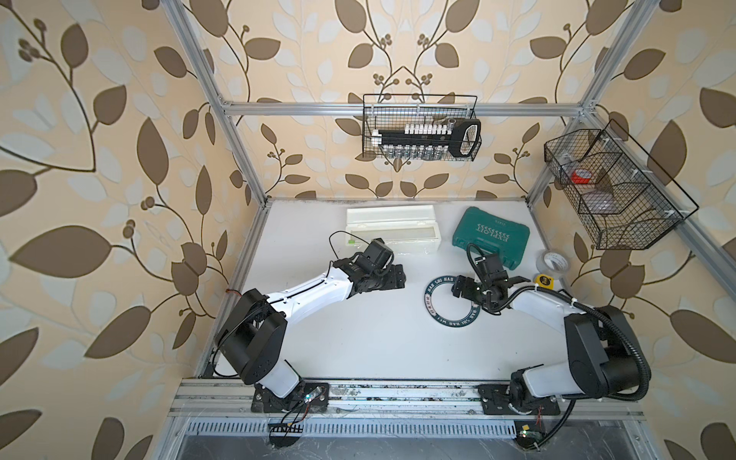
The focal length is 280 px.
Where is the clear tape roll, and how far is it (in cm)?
(549, 263), 103.0 cm
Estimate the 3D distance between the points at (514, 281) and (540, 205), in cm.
69.2
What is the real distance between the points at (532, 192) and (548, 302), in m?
0.80
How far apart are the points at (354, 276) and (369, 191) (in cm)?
68.3
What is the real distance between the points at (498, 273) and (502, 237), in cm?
34.3
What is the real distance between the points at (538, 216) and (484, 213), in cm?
30.1
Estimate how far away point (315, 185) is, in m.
1.21
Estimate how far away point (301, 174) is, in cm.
116.5
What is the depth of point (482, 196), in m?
1.26
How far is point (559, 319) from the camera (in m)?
0.51
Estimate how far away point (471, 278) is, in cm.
85.1
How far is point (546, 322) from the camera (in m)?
0.55
